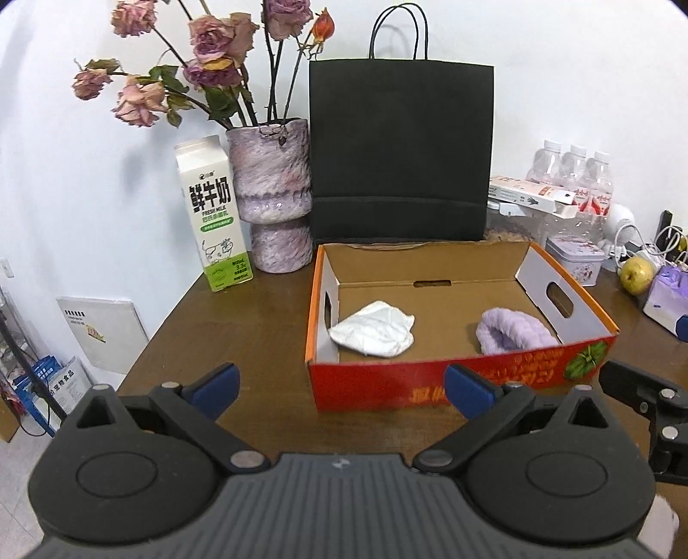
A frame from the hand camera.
The milk carton at pixel x=213, y=215 — depth? In centimetres, please. Digits only.
43
Now find how far the point at x=551, y=381 is from the black paper bag at pixel x=402, y=151. In centimetres, please. Digits only.
34
Estimate how far from the lens the point at x=231, y=301 is. In centimetres, please. Digits only.
47
Find the distance between the black paper bag at pixel x=402, y=151 and the camera. In centimetres, please. Digits only.
41
The cluttered brown wooden table at pixel x=258, y=327 nearer to the lens than the point at x=311, y=376?
Nope
